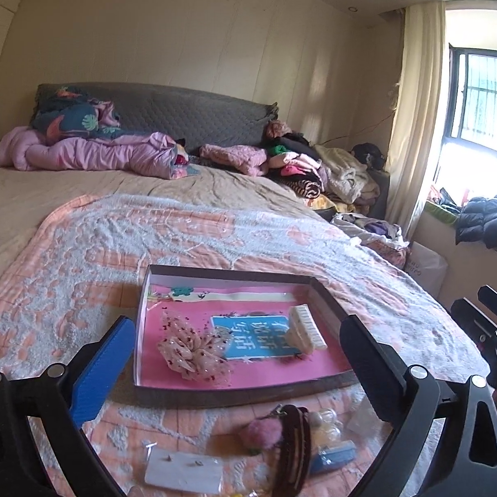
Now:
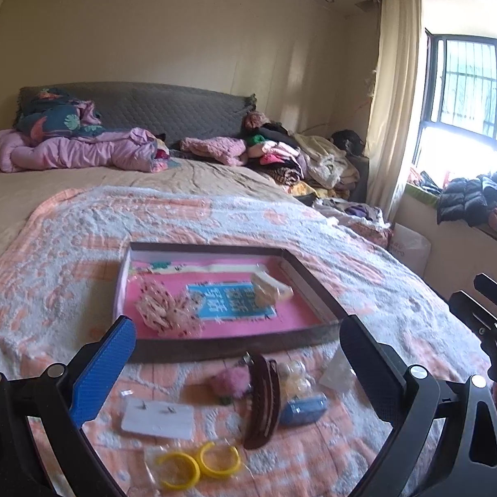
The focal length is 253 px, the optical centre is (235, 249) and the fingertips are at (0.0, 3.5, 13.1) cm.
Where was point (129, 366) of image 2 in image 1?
[151, 412]
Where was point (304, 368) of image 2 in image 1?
[334, 415]
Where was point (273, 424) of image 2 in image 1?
[303, 477]
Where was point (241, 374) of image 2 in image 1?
[273, 427]
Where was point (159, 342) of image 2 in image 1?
[185, 390]
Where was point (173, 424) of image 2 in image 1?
[200, 478]
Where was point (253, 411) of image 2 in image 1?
[281, 459]
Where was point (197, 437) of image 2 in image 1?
[225, 489]
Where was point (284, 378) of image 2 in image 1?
[315, 428]
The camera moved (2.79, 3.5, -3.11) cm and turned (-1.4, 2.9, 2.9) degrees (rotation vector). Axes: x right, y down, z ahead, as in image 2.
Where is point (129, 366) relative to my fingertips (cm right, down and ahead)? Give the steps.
Match in image 1: (151, 412)
Lens distortion: too large to triangulate
Depth by eye ≈ 22.7 cm
Right of the camera ≈ -11.1 cm
Down from the camera ≈ 12.2 cm
From the fingertips = (right, down, depth) − fingertips = (-11.1, 12.2, 22.7) − (0.0, 3.5, 13.1) = (-11.1, 8.7, 9.6) cm
Would the fingertips close on that exact spot? no
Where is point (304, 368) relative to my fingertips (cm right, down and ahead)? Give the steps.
Match in image 1: (334, 415)
Lens distortion: too large to triangulate
Depth by eye ≈ 27.4 cm
Right of the camera ≈ 8.3 cm
Down from the camera ≈ 14.4 cm
From the fingertips = (right, down, depth) − fingertips = (8.3, 14.4, 27.4) − (0.0, 3.5, 13.1) = (8.3, 10.9, 14.3) cm
Would the fingertips close on that exact spot? no
